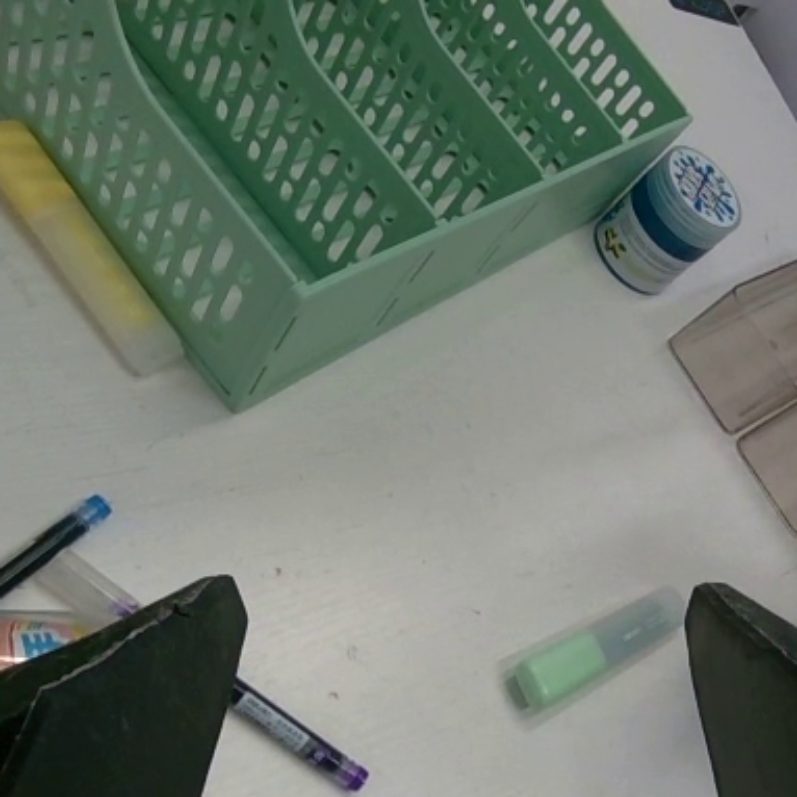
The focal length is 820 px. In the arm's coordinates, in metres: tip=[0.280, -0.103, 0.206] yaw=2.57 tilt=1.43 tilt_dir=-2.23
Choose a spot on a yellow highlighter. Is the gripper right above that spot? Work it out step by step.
Yellow highlighter: pixel (73, 244)
Going straight down, the gripper lands at: (204, 777)
Gap right in the picture ≈ -0.093 m
Gap up in the picture ≈ 0.198 m
Picture right, in the arm's axes = (cos(yaw), sin(yaw)) = (cos(2.57), sin(2.57)) = (-0.841, 0.541)
Picture up, in the arm's axes = (-sin(yaw), cos(yaw)) = (-0.541, -0.841)
Move = gap right × picture right + gap up × picture up = -0.093 × (-0.841, 0.541) + 0.198 × (-0.541, -0.841) = (-0.029, -0.217) m
New position = tip + move = (0.280, -0.103) + (-0.029, -0.217) = (0.251, -0.320) m
Distance to move = √((-0.029)² + (-0.217)²) = 0.219 m
Lined up (within 0.02 m)? 0.219 ≥ 0.02, so no
